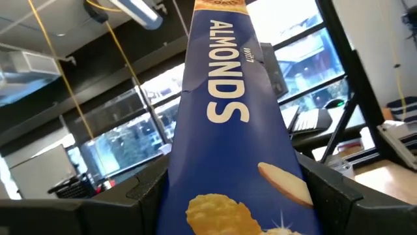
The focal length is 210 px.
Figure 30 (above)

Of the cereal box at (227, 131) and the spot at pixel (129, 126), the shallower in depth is the cereal box at (227, 131).
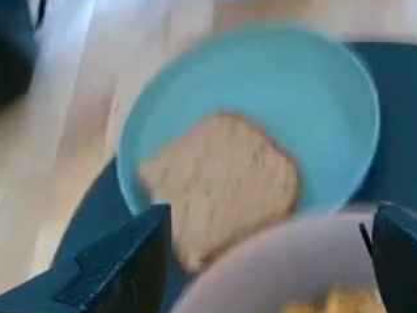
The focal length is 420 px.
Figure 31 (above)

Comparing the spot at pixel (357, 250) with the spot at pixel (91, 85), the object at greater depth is the spot at pixel (91, 85).
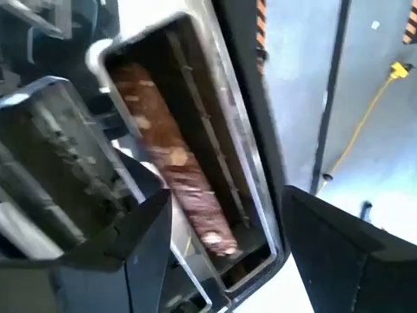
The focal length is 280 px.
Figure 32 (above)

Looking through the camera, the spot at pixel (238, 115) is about 0.1 meters away.
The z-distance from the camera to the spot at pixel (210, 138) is 0.1 meters.
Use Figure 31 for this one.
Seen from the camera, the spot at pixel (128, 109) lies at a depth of 0.3 meters.
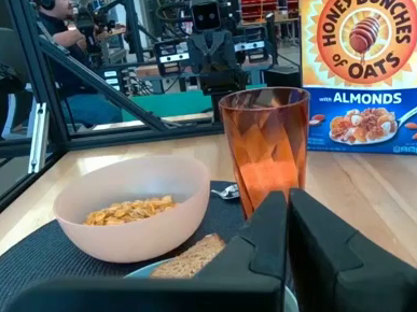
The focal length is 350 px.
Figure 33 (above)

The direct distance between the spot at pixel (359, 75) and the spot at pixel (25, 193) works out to 0.6 meters.
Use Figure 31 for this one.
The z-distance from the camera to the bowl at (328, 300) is 0.2 meters.
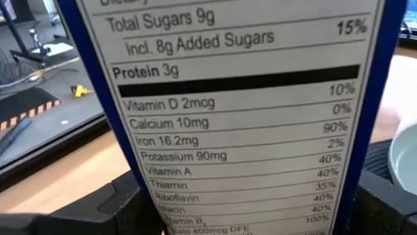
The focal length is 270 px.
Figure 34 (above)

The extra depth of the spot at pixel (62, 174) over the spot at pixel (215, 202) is 0.2 meters.
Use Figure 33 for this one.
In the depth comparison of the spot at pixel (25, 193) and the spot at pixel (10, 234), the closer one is the spot at pixel (10, 234).
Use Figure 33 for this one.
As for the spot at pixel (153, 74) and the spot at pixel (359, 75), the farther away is the spot at pixel (153, 74).
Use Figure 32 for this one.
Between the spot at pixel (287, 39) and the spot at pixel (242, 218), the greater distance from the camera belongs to the spot at pixel (287, 39).
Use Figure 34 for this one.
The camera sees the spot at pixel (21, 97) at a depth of 2.2 meters.
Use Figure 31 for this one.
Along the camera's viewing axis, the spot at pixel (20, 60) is 0.4 meters out.
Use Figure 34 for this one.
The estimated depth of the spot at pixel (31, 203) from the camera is 0.3 meters.
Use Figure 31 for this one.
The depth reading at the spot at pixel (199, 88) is 0.3 meters.
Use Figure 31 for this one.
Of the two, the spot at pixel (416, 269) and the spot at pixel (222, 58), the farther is the spot at pixel (222, 58).
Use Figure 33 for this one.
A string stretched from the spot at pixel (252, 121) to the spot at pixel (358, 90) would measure 0.3 meters.
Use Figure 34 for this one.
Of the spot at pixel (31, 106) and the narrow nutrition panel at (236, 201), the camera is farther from the spot at pixel (31, 106).
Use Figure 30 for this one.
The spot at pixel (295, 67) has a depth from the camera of 3.4 meters.
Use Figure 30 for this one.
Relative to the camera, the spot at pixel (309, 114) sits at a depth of 1.3 meters.
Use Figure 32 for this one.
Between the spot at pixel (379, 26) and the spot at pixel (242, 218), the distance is 1.9 meters.
